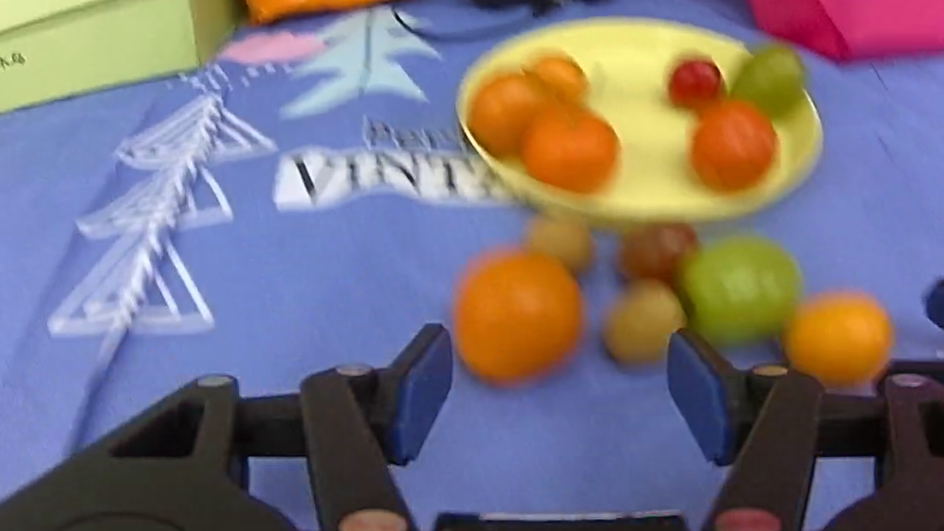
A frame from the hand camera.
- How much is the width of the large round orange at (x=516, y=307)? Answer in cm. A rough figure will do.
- 4 cm
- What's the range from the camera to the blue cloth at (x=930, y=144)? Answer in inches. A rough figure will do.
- 13 in
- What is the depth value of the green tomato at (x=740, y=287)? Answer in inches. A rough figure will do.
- 8 in
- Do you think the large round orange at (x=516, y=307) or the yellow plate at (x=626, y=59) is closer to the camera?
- The large round orange
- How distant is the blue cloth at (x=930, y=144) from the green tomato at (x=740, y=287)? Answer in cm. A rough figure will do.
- 21 cm
